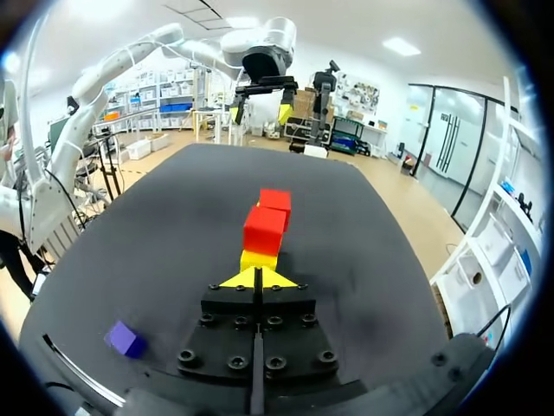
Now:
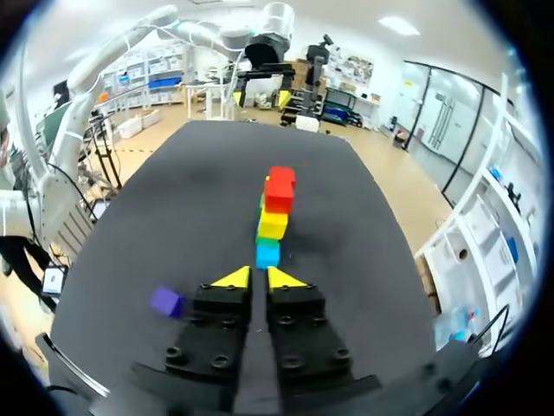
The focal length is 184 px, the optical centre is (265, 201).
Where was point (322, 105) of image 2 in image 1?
[330, 134]
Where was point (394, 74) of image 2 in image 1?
[399, 98]
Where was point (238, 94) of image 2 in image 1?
[235, 109]
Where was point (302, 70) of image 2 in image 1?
[310, 98]
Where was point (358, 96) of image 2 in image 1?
[366, 124]
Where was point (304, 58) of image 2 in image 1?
[311, 86]
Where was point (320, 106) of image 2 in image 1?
[328, 135]
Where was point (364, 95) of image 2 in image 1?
[372, 123]
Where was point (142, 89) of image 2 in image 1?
[153, 112]
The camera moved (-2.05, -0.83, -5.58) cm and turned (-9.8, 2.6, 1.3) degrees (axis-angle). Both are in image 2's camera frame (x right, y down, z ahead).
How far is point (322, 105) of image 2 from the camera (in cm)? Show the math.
In image 1: (330, 134)
Lens distortion: too large to triangulate
Depth ≈ 340.1 cm
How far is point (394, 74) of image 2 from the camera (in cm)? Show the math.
In image 1: (399, 98)
Lens distortion: too large to triangulate
Depth ≈ 292.6 cm
